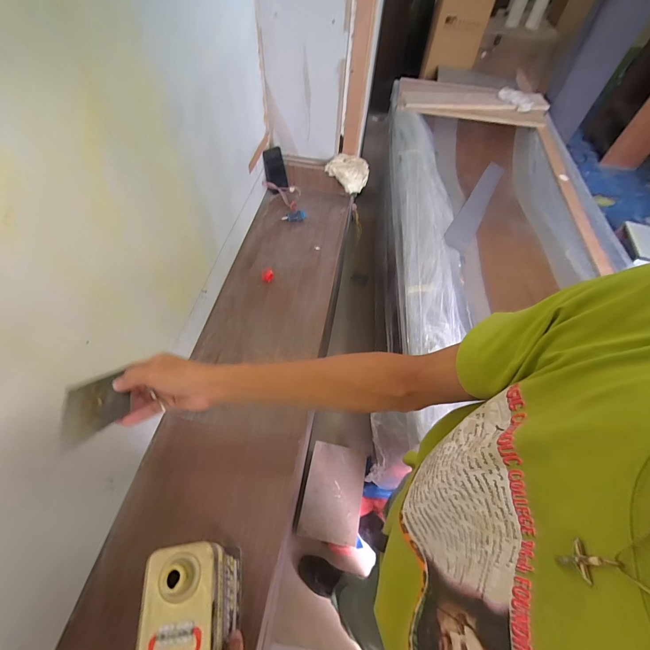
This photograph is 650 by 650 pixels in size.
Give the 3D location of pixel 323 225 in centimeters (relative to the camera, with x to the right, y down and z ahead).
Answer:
(-0.4, -35.6, 116.3)

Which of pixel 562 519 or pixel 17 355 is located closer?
pixel 562 519

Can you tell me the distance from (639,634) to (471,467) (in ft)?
0.411

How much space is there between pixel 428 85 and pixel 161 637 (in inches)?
92.53

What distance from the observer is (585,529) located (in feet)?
0.577

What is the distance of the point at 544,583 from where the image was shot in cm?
18.6

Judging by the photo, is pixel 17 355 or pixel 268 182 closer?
pixel 17 355

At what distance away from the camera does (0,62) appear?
0.557 m

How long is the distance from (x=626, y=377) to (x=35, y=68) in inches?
37.20

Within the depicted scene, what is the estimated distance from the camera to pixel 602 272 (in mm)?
1251

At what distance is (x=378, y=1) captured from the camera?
0.791 m

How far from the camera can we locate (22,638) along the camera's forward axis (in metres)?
0.485

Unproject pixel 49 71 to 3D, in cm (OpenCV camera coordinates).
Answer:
(-51.2, -47.3, 60.5)

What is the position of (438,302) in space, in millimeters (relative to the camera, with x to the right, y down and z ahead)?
(328, -65, 943)

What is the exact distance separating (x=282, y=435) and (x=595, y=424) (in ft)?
2.360

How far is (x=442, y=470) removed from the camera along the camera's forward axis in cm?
30.2

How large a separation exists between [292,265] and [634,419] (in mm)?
948

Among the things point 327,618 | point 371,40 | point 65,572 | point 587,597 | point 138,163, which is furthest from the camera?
point 327,618

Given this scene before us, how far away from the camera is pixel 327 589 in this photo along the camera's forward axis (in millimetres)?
1080

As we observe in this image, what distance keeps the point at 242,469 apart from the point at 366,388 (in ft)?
1.703

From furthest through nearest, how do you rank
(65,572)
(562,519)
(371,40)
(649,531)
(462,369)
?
(371,40), (65,572), (462,369), (562,519), (649,531)

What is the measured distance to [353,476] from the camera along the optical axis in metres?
1.141

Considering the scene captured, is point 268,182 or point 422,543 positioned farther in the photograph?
point 268,182
